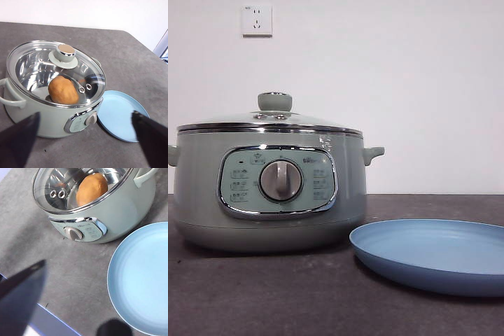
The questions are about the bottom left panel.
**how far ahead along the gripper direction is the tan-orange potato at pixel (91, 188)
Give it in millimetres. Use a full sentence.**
The approach-axis offset between the TCP and the tan-orange potato at pixel (91, 188) is 311 mm.

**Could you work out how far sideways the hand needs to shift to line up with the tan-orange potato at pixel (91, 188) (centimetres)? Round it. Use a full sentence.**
I need to move sideways to line up with the tan-orange potato at pixel (91, 188), and the move is 4 cm left.

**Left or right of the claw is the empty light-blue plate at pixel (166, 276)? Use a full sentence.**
To bring the tool in line with the empty light-blue plate at pixel (166, 276), nudge it right.

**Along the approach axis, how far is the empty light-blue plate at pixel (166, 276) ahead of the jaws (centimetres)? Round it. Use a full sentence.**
Projected onto the approach axis, the distance from the fingertips to the empty light-blue plate at pixel (166, 276) comes to 20 cm.

